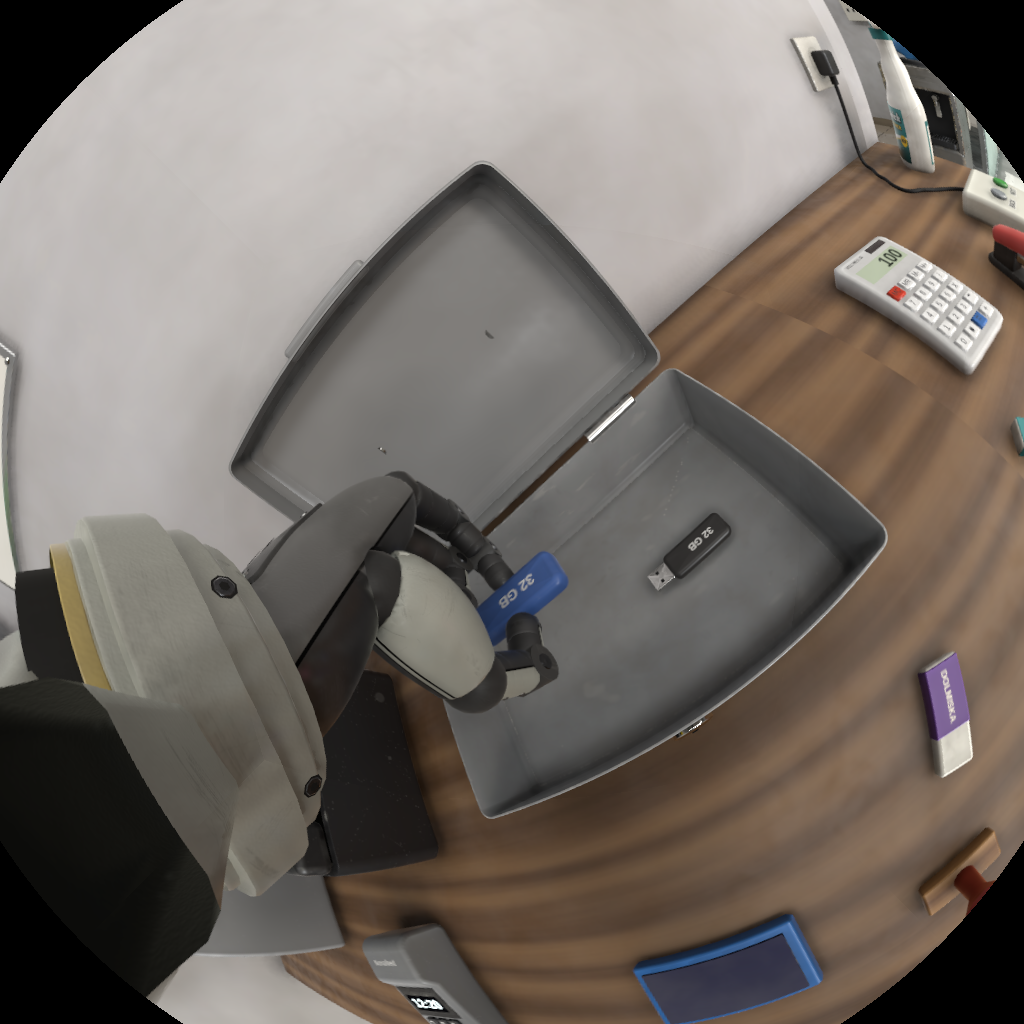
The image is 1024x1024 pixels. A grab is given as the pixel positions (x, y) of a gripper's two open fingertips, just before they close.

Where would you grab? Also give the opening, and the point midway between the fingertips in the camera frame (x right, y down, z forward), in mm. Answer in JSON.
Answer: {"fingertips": [[911, 733], [974, 693]], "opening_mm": 45, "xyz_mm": [214, 100, 65]}

